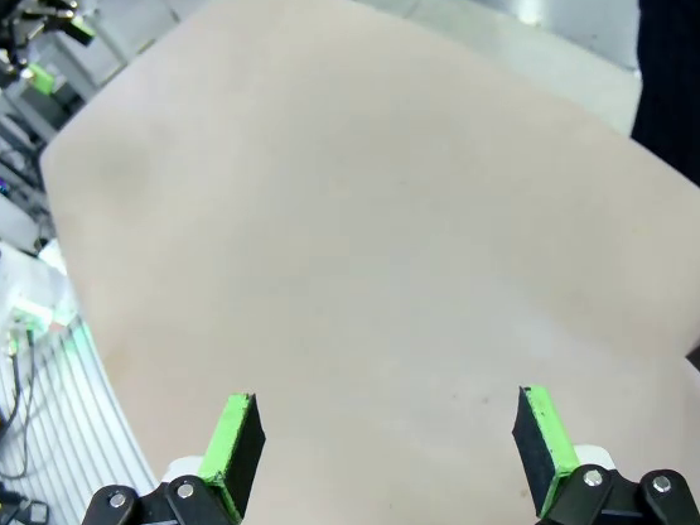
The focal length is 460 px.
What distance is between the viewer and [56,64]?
1.778 m

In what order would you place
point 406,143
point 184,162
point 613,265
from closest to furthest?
point 613,265
point 406,143
point 184,162

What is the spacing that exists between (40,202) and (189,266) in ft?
6.907

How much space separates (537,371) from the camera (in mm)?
348

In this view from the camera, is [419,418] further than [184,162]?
No

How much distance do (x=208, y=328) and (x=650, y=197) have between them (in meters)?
0.470

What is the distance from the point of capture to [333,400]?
390 millimetres

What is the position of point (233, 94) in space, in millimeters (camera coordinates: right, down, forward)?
(-173, -251, 640)

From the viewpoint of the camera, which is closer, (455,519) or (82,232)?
(455,519)

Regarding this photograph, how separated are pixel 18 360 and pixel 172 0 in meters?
3.365

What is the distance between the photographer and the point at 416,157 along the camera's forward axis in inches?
19.05

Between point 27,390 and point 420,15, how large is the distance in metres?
2.126

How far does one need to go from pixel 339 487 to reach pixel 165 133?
0.562 metres

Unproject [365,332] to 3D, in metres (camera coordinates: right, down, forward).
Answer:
(0.013, 0.063, 0.411)

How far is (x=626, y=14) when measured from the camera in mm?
1693

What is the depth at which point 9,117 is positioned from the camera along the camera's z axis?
1.709 meters

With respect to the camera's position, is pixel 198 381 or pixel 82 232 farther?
pixel 82 232

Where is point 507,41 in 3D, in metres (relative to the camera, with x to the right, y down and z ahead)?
(0.658, -0.952, 1.724)

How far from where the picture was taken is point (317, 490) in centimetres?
35.6

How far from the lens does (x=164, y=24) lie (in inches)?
112.10

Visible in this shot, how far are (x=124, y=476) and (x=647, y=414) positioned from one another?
657 mm

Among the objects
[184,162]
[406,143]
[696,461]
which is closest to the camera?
[696,461]

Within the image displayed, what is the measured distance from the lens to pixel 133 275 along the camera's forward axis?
0.534 metres
